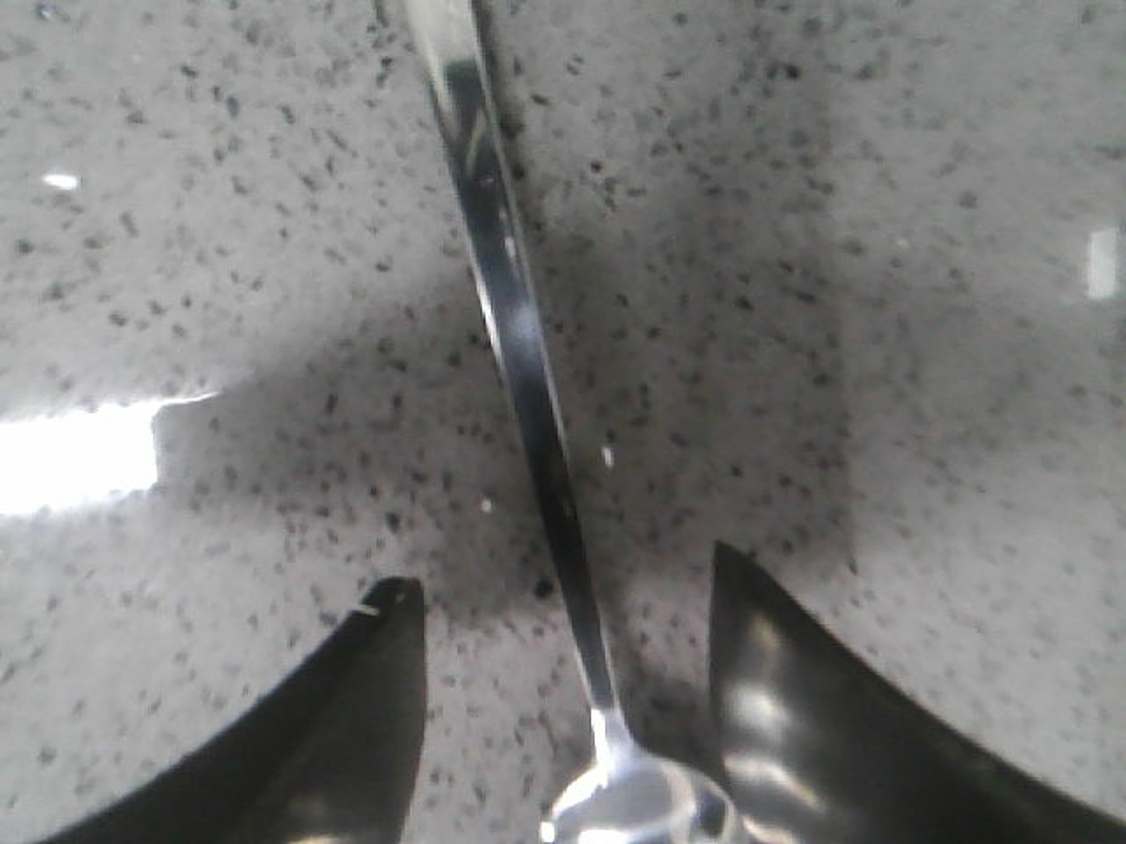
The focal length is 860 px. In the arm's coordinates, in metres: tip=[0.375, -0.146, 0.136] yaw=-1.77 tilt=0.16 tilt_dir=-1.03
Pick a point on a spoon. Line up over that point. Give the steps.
Spoon: pixel (636, 799)
Spot straight below the gripper: (560, 564)
Error right in the picture ≈ 0.010 m
Error up in the picture ≈ -0.042 m
Picture right, in the arm's axes = (cos(yaw), sin(yaw)) = (cos(-1.77), sin(-1.77)) = (-0.198, -0.980)
Picture up, in the arm's axes = (-sin(yaw), cos(yaw)) = (0.980, -0.198)
Move = error right × picture right + error up × picture up = 0.010 × (-0.198, -0.980) + (-0.042) × (0.980, -0.198) = (-0.043, -0.001) m
Goal = tip + move = (0.375, -0.146) + (-0.043, -0.001) = (0.332, -0.147) m
Length of the move = √((-0.043)² + (-0.001)²) = 0.043 m
Already lined up (within 0.02 m)? 0.043 ≥ 0.02, so no
